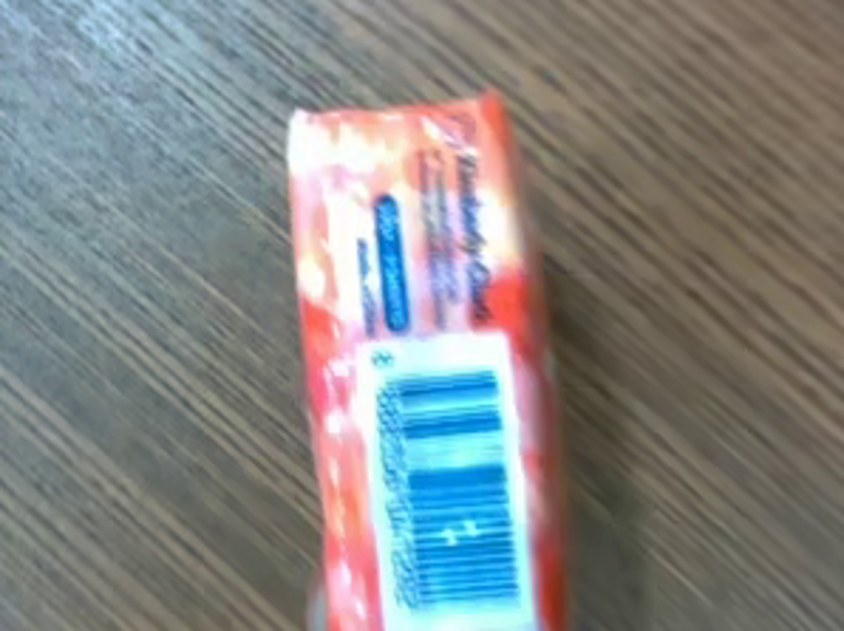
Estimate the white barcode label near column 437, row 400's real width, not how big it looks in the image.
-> 1.6cm
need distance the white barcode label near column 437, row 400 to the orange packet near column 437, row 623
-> 2.4cm
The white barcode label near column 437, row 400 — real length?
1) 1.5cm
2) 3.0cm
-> 2
